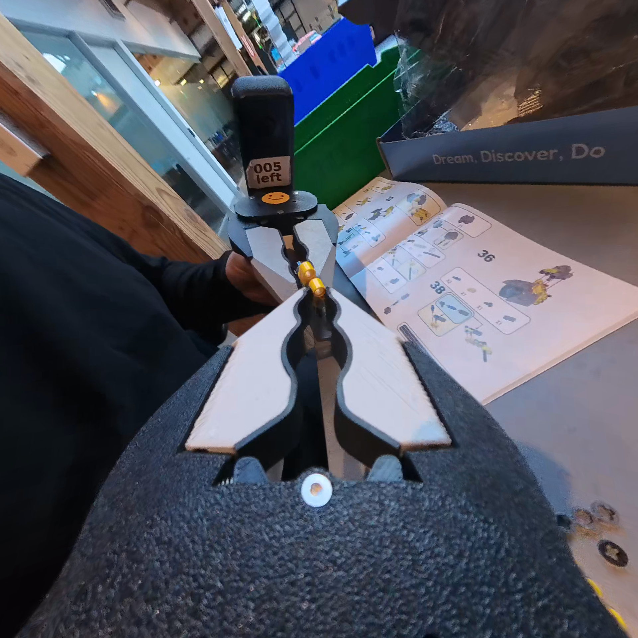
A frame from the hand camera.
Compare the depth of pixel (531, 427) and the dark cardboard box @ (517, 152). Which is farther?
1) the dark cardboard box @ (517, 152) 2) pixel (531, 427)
1

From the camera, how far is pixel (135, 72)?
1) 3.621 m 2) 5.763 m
1

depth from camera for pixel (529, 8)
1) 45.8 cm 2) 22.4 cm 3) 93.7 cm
2

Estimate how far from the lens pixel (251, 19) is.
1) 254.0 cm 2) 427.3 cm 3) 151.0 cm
2

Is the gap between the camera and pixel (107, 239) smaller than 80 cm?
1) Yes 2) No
1

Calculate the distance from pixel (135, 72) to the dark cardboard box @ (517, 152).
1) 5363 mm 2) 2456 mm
1

